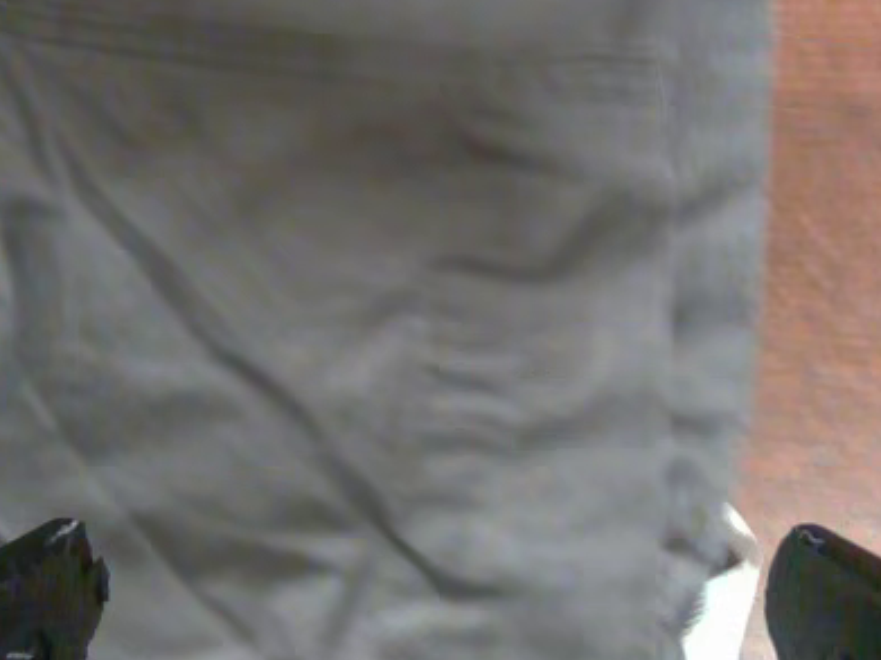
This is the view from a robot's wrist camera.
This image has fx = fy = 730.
the move, not forward, that aims the claw at the grey cloth located at [242, 185], in cm? Count right and down as positive.
-5.6, -1.1
Is the grey cloth located at [242, 185] still farther away than 9.1 cm along the line the tool tip is pointing? True or false?
true
